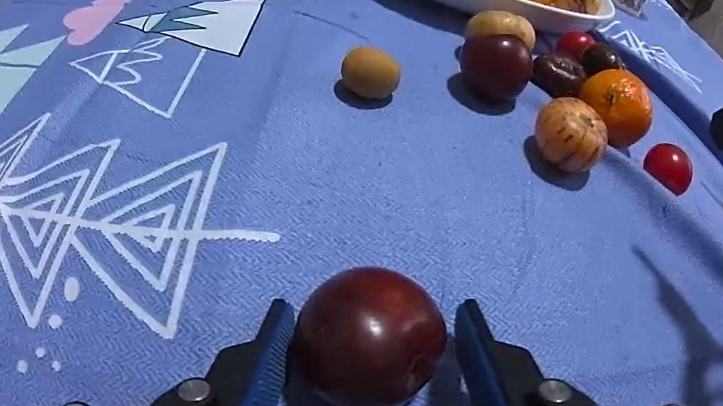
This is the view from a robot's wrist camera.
width of the red fruit at (370, 338) - 3.6 cm.
line length the red fruit at (370, 338) to the dark brown chestnut-like fruit at (495, 64) - 16.2 cm.
